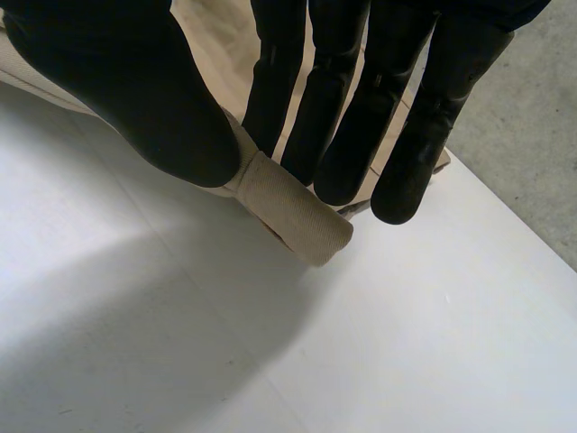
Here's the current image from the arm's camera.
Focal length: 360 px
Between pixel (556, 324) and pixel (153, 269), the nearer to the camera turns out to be pixel (153, 269).
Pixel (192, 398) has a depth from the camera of 145 millimetres.
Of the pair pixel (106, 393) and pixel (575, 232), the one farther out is pixel (575, 232).
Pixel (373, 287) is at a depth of 250 millimetres.
